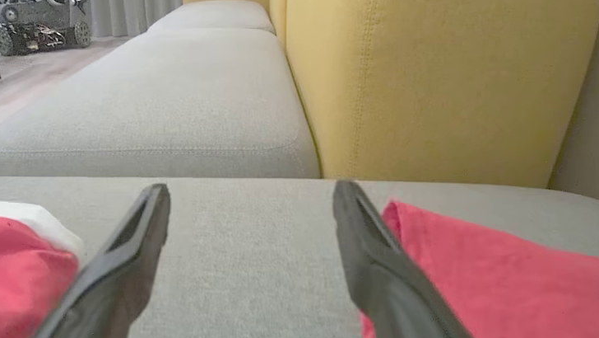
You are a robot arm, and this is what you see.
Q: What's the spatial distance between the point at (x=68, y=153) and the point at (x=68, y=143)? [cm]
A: 1.8
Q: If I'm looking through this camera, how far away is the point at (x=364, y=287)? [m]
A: 0.088
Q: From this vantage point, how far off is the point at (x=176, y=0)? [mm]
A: 3447
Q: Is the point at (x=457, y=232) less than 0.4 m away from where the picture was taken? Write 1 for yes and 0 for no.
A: 1
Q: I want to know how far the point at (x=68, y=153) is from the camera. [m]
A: 0.572
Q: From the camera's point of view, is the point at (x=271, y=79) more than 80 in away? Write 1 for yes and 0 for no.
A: 0
